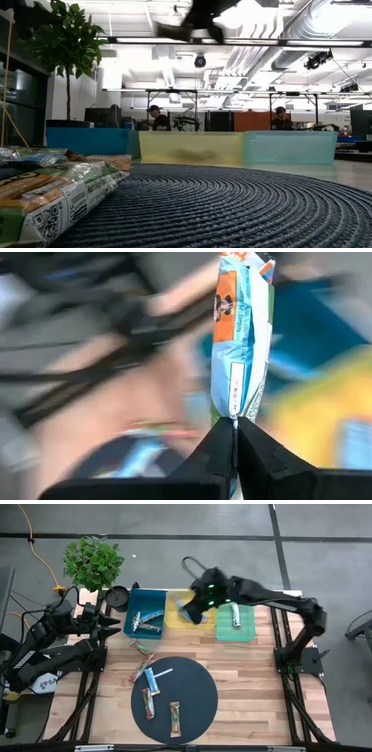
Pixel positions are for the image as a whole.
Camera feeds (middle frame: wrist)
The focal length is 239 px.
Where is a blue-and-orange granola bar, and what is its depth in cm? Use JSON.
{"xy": [239, 333], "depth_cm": 10.4}
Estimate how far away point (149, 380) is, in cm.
54.5
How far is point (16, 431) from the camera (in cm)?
55.1
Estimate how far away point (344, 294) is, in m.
0.458
